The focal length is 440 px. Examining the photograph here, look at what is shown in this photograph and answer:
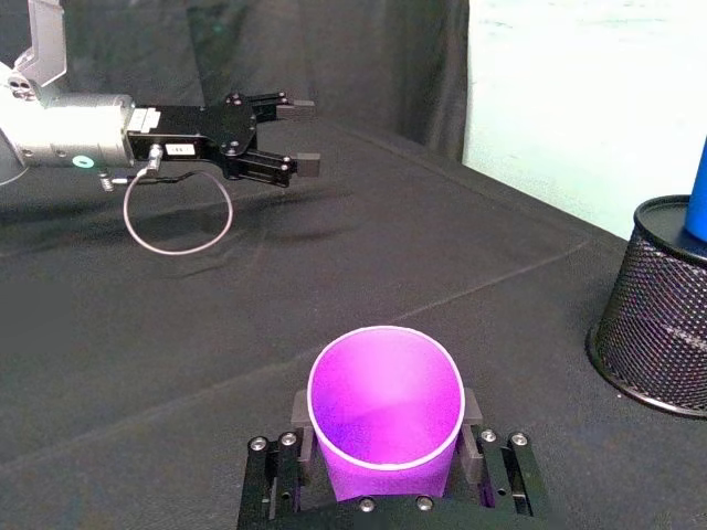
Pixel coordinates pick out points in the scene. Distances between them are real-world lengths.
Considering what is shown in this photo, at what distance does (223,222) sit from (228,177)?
11.4cm

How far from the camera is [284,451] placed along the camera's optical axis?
138mm

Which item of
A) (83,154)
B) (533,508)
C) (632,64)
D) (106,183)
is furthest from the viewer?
(632,64)

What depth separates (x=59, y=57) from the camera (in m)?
0.285

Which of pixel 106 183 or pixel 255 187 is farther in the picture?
pixel 255 187

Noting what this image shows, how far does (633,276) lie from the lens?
0.776 feet

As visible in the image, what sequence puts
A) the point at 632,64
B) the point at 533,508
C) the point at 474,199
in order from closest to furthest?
the point at 533,508, the point at 474,199, the point at 632,64

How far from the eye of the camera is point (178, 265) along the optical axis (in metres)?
0.389

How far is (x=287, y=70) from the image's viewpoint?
77.0cm

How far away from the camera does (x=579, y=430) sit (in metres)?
0.237

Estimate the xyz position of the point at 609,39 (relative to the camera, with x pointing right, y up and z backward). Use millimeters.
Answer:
(376, 332, -631)

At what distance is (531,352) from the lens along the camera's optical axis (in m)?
0.288

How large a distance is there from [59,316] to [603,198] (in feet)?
2.461

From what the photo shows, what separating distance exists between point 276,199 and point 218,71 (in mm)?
360

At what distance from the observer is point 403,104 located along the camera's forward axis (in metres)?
0.891

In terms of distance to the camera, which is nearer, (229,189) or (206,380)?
(206,380)

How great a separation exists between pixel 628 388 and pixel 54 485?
0.316 metres

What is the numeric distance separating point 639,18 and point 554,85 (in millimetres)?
158

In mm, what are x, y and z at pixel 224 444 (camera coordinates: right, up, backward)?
(-69, -97, -234)

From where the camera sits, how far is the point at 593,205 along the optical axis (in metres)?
0.724

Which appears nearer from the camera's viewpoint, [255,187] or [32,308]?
[32,308]

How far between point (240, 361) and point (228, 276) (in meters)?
0.106

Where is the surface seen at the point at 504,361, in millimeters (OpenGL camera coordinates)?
(99, -62, -282)
